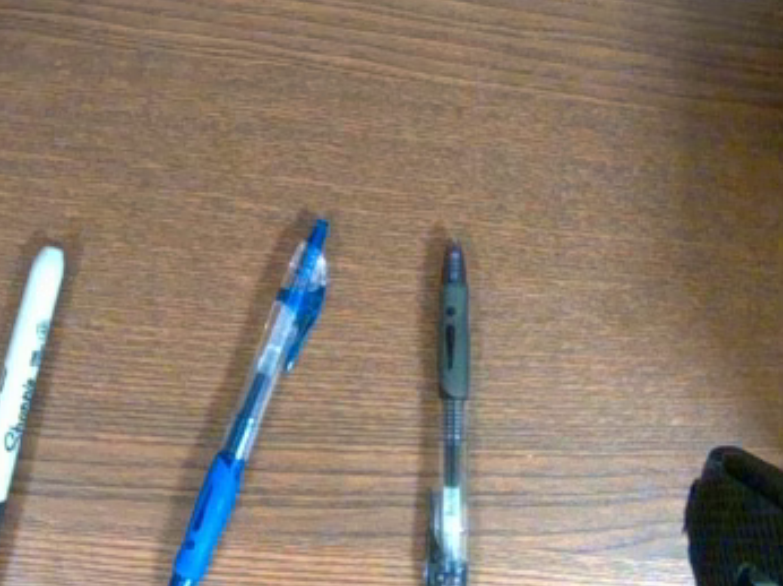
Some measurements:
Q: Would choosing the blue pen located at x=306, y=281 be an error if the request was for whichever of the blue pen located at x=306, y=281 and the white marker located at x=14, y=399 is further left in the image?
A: yes
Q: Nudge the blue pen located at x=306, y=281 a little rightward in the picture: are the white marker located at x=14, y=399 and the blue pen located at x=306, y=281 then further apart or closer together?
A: further apart
